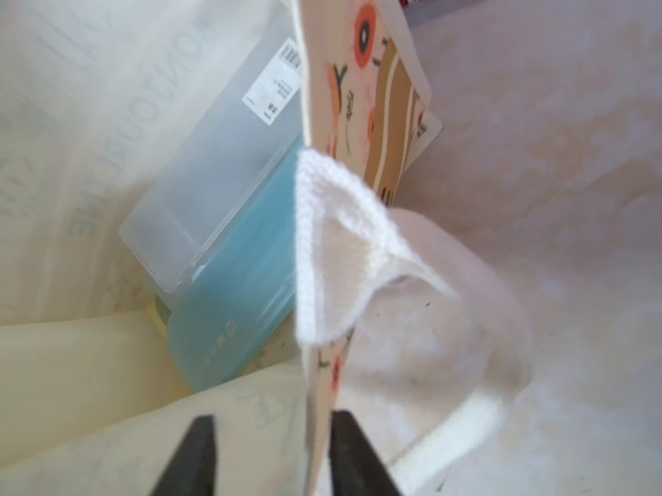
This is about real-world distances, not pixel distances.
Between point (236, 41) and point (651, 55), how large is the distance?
290 millimetres

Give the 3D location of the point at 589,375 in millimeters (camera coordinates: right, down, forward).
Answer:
(149, 70, 251)

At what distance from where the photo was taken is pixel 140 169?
258 mm

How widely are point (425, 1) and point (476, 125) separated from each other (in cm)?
20.0

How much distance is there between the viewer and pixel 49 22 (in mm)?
173

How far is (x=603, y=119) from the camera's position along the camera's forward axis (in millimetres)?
296

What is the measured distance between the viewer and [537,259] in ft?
0.93

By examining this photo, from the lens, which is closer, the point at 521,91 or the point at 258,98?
the point at 258,98

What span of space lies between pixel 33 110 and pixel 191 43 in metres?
0.10

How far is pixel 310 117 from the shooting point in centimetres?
8.0

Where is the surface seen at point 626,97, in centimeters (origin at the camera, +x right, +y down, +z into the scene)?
(20.2, -9.9, 29.5)

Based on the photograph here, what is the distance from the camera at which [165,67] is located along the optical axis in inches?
9.04

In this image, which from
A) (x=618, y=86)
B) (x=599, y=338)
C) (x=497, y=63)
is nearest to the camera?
(x=599, y=338)

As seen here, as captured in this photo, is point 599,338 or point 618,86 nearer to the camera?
point 599,338

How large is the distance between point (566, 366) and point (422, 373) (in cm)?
8.6

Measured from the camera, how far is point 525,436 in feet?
0.83

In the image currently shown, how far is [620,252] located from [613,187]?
1.70 inches

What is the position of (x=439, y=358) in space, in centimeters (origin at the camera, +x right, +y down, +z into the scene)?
(7.6, 7.5, 29.0)

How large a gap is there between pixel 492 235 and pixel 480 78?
144 mm

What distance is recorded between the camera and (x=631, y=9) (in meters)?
0.32

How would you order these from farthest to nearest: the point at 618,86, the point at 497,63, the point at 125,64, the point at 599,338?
1. the point at 497,63
2. the point at 618,86
3. the point at 599,338
4. the point at 125,64

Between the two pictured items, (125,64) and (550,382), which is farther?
(550,382)

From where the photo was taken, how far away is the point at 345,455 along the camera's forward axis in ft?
0.28
